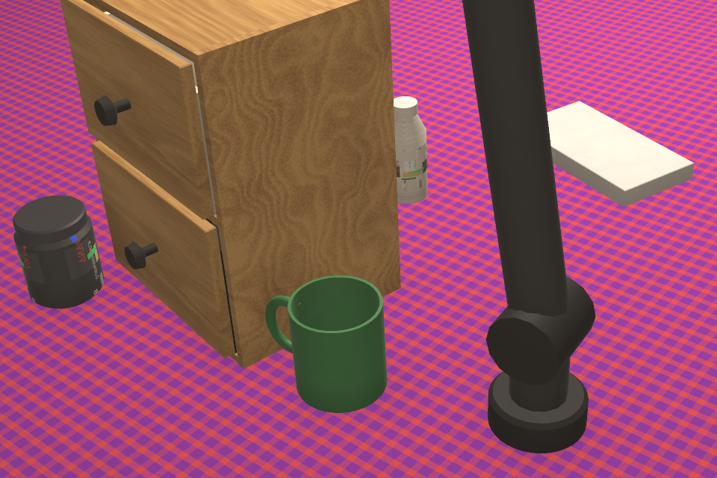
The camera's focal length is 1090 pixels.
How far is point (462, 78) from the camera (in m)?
1.558
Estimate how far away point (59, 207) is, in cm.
113.0
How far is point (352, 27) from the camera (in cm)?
95.7
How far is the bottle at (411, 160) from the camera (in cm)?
129.4
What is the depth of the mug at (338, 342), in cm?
99.5
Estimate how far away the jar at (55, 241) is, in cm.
113.9
